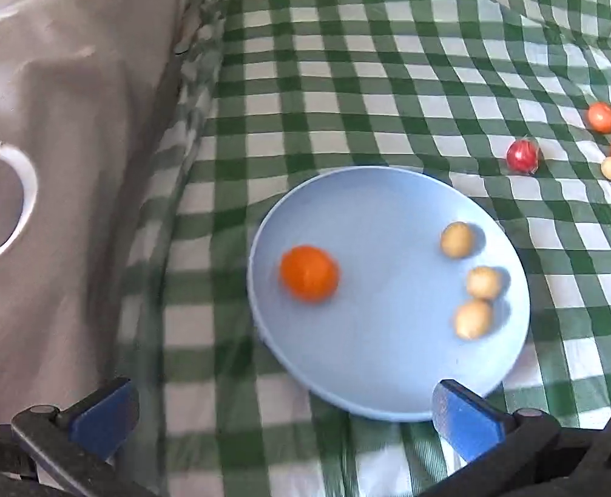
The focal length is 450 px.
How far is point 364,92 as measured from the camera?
1.463 feet

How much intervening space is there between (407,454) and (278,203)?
0.190 m

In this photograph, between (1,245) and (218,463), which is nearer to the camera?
(1,245)

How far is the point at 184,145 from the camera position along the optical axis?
359mm

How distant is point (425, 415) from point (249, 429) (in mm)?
104

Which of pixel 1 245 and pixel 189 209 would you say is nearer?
pixel 1 245

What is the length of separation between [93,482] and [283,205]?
0.270m

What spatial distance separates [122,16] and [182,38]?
13.1 centimetres

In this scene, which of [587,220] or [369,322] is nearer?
[369,322]

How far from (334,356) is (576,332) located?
195 mm

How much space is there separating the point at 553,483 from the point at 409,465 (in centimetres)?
20.6

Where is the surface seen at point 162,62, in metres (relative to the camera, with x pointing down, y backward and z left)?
(-0.171, -0.374, 0.128)

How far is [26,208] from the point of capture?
162 mm

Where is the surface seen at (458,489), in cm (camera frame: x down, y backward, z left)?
(4.0, -6.4, -2.6)

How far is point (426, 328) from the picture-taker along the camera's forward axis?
0.968ft

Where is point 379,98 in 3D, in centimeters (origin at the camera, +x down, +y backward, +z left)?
(-15.4, -44.3, -7.6)

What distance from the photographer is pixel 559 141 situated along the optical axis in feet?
1.410

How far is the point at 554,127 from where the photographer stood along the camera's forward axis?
44.1 centimetres

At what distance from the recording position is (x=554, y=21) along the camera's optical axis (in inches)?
21.07

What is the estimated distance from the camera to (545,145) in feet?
1.390

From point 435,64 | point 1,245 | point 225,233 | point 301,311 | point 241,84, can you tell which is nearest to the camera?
point 1,245

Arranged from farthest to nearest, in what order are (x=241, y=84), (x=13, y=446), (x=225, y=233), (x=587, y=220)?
1. (x=241, y=84)
2. (x=587, y=220)
3. (x=225, y=233)
4. (x=13, y=446)

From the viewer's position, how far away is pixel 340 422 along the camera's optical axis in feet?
0.853
